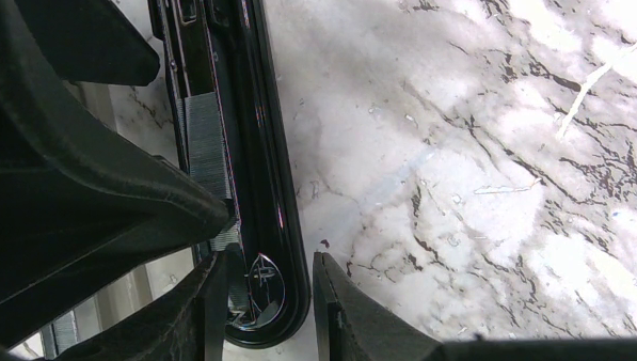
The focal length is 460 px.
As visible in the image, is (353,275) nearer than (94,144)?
No

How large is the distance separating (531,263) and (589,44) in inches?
2.76

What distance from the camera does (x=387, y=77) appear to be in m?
0.16

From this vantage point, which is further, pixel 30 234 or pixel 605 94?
pixel 605 94

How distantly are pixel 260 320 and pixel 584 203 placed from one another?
11.2 centimetres

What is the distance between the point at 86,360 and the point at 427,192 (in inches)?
4.73

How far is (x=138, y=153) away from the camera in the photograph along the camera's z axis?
0.09 m

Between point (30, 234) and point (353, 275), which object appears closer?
point (30, 234)

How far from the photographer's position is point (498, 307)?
156mm

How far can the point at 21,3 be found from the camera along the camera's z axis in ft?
0.40

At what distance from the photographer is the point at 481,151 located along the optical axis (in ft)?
0.51

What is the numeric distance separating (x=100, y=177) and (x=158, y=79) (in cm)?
11.1

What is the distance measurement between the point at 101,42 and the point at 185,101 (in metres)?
0.03

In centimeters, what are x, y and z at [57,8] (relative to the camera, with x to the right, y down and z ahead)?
(-7.4, -4.9, 12.8)

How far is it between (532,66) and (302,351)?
125mm

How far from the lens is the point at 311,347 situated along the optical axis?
16.8 cm

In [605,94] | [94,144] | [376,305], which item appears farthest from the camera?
[605,94]

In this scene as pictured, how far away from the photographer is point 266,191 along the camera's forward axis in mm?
154

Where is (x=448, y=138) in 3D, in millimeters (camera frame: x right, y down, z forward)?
(43, -14, 157)

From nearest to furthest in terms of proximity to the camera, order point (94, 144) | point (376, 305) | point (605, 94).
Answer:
1. point (94, 144)
2. point (376, 305)
3. point (605, 94)

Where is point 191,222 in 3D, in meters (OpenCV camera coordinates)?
(-0.034, 0.011, 0.123)

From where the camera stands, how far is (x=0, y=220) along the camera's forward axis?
0.266ft

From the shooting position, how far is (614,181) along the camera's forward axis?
0.487ft
